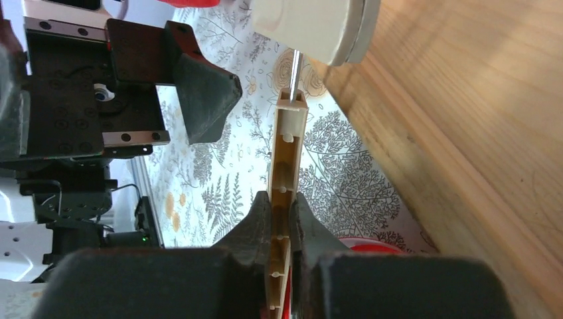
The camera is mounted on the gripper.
- Please report the distance between the lens and the spot at pixel x=517, y=27. (Unit: inches)
- Estimated at 4.6 inches.
- So which is further, the spot at pixel x=451, y=58 or the spot at pixel x=403, y=198?
- The spot at pixel x=451, y=58, by depth.
- I'd like the distance from the camera to the spot at pixel x=103, y=82. (Unit: inches)
- It's about 8.1 inches away.
- Please tell me the depth of the spot at pixel x=516, y=175 as seen from the camera. (Unit: inches)
- Somewhere near 4.5 inches.
- Work out which of the spot at pixel x=313, y=61 and the spot at pixel x=267, y=61 is closer to the camera.
- That would be the spot at pixel x=313, y=61.
